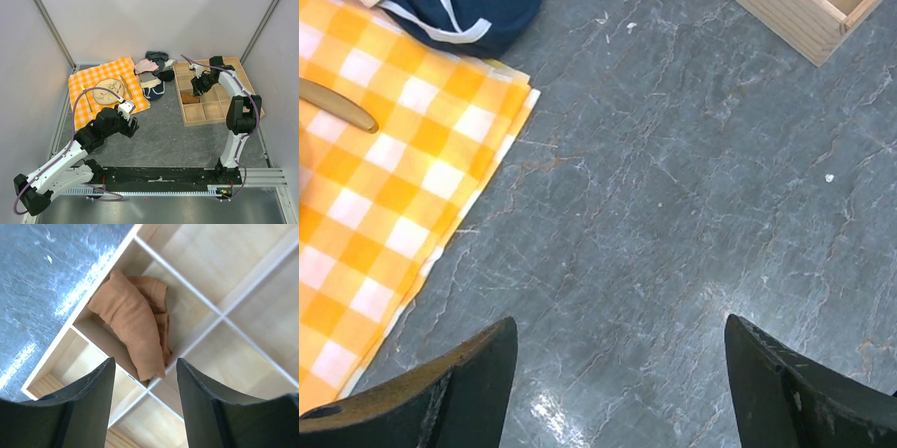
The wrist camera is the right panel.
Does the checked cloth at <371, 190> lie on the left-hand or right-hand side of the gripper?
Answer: left
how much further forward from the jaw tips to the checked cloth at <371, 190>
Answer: approximately 17.6 cm
